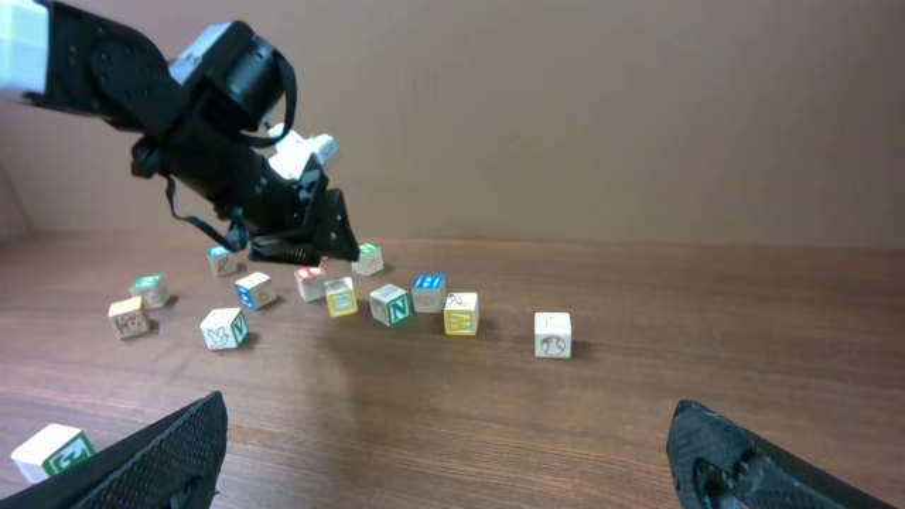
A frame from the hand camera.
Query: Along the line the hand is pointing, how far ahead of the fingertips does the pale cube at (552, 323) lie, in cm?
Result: The pale cube at (552, 323) is 27 centimeters ahead.
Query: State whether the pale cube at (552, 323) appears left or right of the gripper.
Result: Pretty sure it's right.
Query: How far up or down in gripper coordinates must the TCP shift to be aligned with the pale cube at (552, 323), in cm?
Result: You'd move 15 centimeters down.
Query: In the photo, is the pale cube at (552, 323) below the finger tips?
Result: No.
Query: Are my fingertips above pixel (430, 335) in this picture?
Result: No.
